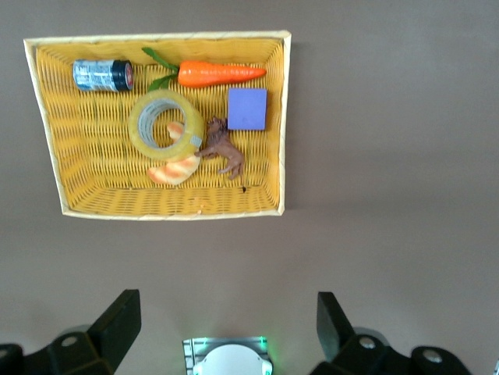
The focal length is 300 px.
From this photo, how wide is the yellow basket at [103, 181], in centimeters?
38.3 centimeters
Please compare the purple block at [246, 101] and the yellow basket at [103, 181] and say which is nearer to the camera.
the purple block
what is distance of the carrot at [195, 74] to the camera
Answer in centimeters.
48.2 centimeters
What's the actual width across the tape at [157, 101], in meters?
0.119 meters
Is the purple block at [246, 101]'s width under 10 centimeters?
yes
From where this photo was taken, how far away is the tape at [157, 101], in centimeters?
48.6 centimeters
